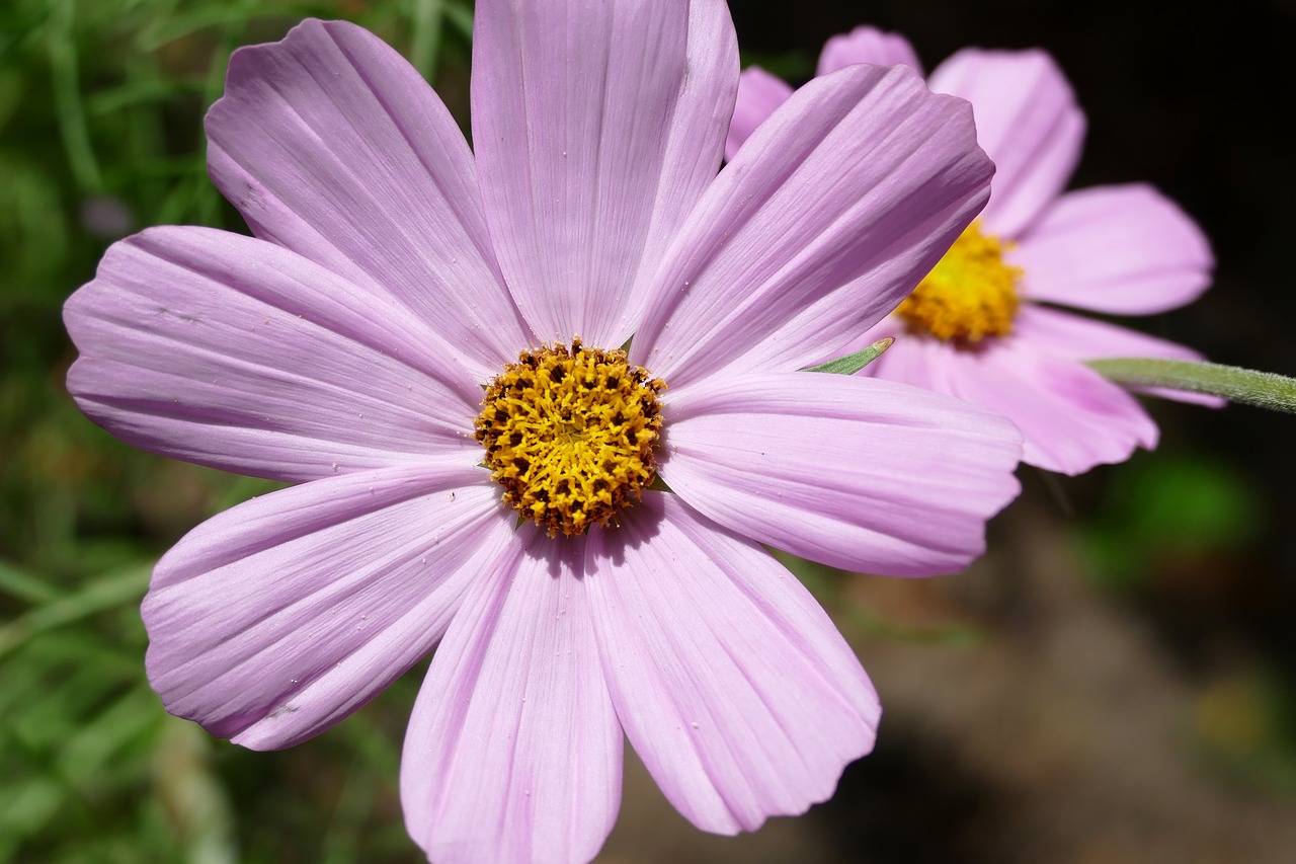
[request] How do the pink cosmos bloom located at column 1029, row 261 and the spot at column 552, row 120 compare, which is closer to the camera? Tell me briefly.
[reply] Going with the spot at column 552, row 120.
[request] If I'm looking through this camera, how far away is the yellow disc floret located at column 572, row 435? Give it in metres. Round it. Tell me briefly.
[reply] About 0.11m from the camera.
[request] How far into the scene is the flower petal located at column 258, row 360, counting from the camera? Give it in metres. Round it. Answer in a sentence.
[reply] The flower petal located at column 258, row 360 sits about 0.10m away.
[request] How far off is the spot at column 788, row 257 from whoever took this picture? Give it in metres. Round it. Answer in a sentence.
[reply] I'd estimate 0.11m.
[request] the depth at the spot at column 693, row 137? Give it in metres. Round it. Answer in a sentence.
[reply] It's about 0.11m away.
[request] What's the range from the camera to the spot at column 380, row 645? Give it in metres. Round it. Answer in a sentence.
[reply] I'd say 0.11m.
